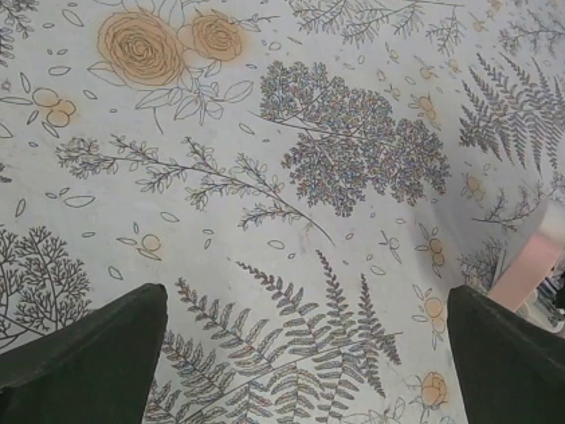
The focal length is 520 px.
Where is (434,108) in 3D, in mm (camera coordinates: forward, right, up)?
(335, 99, 67)

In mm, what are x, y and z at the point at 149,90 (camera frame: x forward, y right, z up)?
(241, -59, 55)

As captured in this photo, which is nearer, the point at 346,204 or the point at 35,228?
the point at 35,228

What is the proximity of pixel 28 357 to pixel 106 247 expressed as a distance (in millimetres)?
120

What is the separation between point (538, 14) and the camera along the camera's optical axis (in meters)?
0.447

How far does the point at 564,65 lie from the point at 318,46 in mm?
266

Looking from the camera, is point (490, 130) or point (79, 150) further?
point (490, 130)

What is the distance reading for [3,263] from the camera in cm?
19.1

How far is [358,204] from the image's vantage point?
0.914 feet

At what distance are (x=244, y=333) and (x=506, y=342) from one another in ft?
0.462

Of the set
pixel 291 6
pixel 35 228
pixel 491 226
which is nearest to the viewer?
pixel 35 228

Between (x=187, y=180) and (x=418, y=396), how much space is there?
15.6 cm

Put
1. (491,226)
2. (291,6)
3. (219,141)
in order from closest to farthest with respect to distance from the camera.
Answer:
(219,141), (291,6), (491,226)

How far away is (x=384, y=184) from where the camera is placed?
29.2cm

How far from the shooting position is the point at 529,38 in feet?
1.395

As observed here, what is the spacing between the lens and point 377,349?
255 mm

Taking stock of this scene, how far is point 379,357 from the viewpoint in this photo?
0.833 feet

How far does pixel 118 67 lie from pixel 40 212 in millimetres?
75

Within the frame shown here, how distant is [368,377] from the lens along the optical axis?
0.247m

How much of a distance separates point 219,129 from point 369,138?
0.092 meters

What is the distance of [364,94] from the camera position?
1.007ft

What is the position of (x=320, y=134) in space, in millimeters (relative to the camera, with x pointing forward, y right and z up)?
(281, 21, 41)

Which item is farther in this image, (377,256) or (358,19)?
(358,19)
